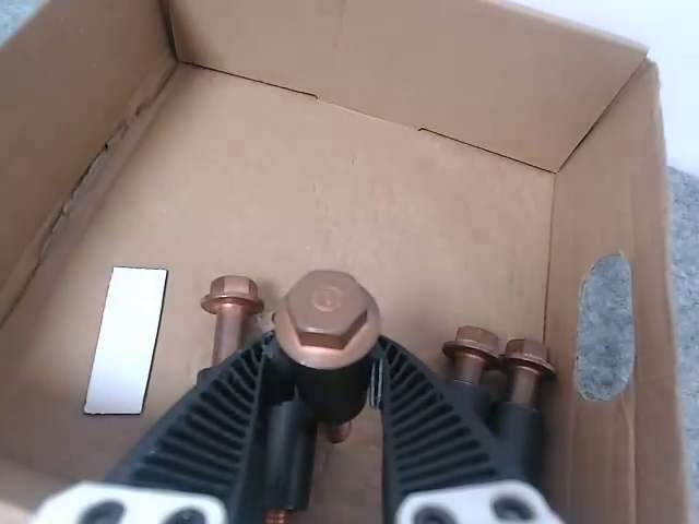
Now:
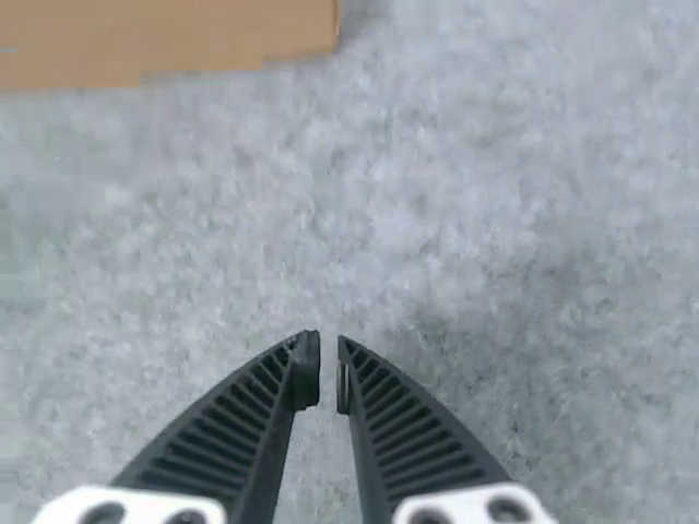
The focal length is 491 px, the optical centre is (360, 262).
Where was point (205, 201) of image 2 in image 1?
out of view
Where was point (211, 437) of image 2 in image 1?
on the gripper
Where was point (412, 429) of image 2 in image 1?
on the gripper
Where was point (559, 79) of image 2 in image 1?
out of view
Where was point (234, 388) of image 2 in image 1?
on the gripper
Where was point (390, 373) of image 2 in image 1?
on the gripper
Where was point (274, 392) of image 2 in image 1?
on the gripper
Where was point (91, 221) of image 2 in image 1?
out of view
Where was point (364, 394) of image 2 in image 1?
on the gripper
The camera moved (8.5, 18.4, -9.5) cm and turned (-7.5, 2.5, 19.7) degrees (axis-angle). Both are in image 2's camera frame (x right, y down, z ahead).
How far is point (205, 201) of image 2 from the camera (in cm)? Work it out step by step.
In image 1: out of view, so can't triangulate
Estimated depth ~ 22.5 cm
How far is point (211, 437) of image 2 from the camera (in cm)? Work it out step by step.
In image 1: it moves with the camera, so can't triangulate
Estimated depth ~ 9.1 cm
